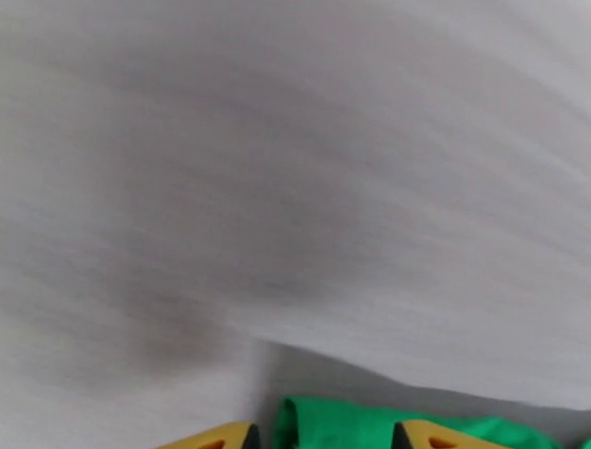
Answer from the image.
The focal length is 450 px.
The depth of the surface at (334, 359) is 5 in.
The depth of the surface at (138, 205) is 4 in.
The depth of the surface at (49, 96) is 4 in.
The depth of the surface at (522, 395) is 6 in.
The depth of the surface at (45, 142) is 4 in.
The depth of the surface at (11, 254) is 4 in.
